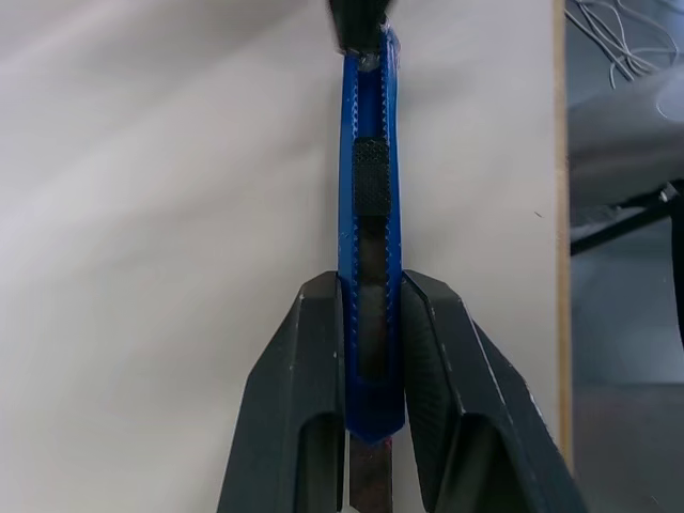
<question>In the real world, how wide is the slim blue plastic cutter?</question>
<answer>Probably around 14 mm.</answer>
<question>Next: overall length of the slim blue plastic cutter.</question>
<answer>I make the slim blue plastic cutter about 92 mm.</answer>
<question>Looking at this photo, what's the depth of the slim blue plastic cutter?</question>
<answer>Somewhere near 95 mm.</answer>
